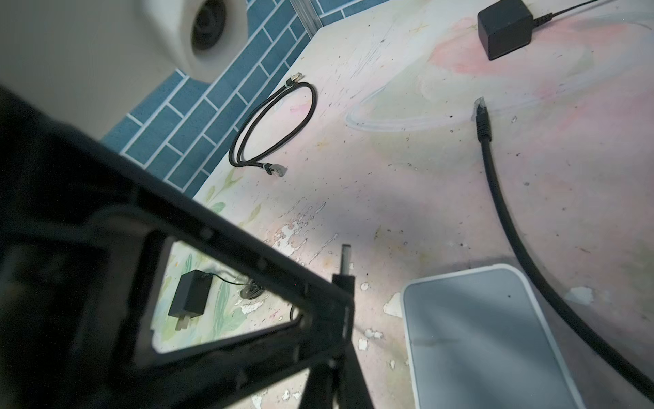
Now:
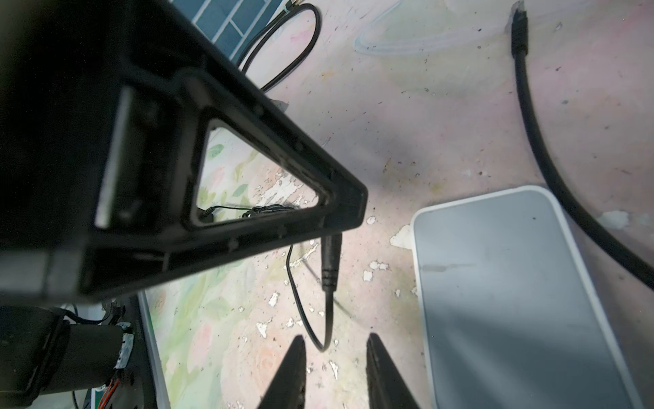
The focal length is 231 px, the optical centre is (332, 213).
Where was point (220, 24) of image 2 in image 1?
[228, 95]
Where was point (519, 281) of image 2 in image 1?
[501, 359]
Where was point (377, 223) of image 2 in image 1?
[370, 289]
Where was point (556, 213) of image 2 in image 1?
[527, 292]
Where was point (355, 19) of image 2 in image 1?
[346, 98]
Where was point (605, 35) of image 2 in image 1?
[551, 130]
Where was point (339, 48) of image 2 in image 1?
[333, 121]
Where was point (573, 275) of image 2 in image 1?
[548, 354]
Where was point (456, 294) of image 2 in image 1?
[446, 371]
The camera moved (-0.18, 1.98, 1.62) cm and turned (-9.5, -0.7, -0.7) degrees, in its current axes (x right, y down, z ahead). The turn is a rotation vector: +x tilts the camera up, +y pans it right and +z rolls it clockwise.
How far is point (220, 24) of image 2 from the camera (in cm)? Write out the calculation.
Match in image 1: (228, 95)
Lens distortion: small, but non-square pixels can throw off triangulation
Depth ≈ 47.6 cm
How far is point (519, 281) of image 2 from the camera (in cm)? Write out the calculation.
Match in image 1: (501, 359)
Lens distortion: small, but non-square pixels can throw off triangulation
Depth ≈ 10.6 cm
